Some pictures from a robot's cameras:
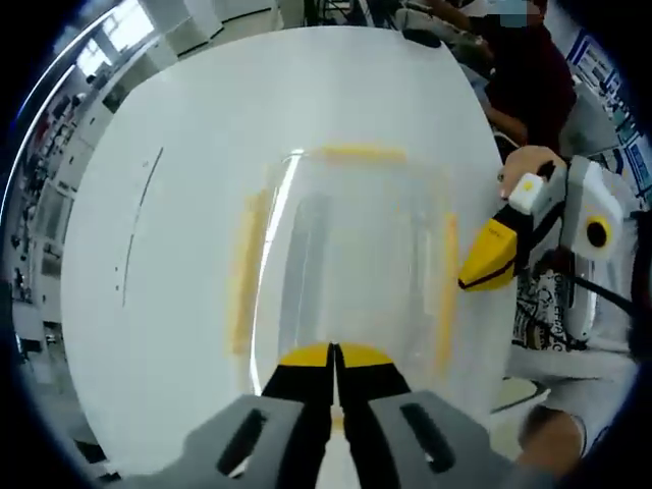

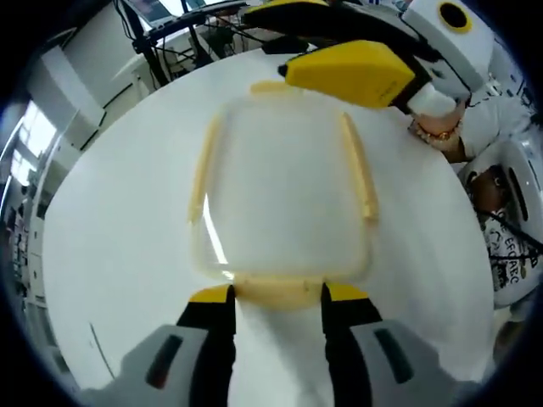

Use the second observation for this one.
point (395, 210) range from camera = 13.4 centimeters
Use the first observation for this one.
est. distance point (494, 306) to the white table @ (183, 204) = 41.5 centimeters
